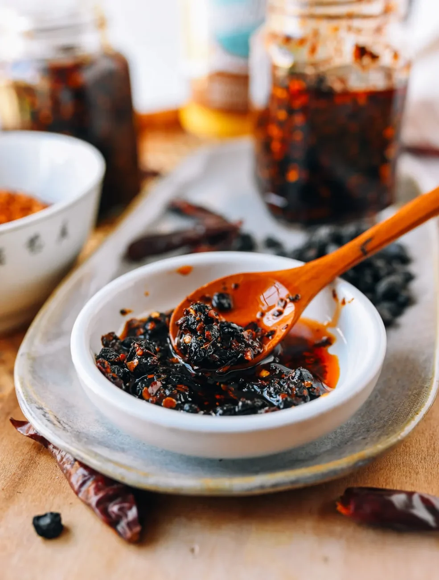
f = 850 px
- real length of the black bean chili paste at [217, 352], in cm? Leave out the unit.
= 8.1
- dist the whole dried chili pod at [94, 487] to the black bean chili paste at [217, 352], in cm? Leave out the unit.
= 5.9
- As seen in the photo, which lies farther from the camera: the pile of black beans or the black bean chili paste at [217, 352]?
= pile of black beans
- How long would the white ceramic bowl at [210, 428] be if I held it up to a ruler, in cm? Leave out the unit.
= 9.5
